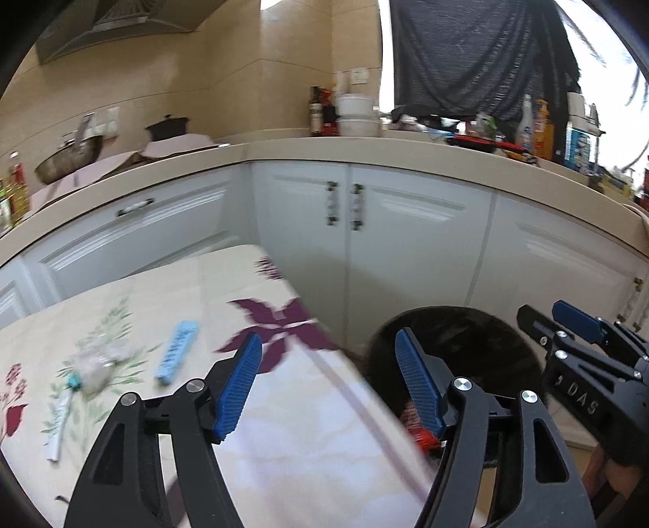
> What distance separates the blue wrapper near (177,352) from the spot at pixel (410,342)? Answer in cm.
roughly 21.2 centimetres
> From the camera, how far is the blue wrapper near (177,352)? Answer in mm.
The depth is 200 millimetres.
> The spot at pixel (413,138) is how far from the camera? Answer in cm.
Maybe 89.3 centimetres.
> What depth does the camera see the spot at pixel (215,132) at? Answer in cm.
Maybe 100.6 centimetres.
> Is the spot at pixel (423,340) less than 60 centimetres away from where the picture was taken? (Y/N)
Y
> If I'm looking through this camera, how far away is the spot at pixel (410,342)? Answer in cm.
10.2 centimetres or so.
